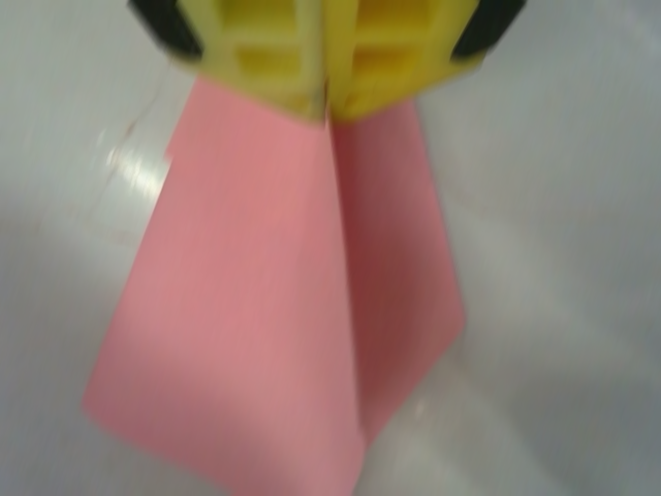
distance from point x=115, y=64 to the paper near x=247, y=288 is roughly 74 mm
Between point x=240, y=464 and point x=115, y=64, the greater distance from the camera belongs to point x=240, y=464.
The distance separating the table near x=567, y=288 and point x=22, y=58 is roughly 169 mm.
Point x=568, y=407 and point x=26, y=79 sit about 191 mm from each other.
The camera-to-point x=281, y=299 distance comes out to 123 mm.
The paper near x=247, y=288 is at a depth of 124 mm.
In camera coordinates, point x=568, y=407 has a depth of 123 mm.
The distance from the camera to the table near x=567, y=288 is 112 mm.
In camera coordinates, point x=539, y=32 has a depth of 94 mm.
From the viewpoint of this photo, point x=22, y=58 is 117 mm away.
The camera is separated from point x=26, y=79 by 119 mm.
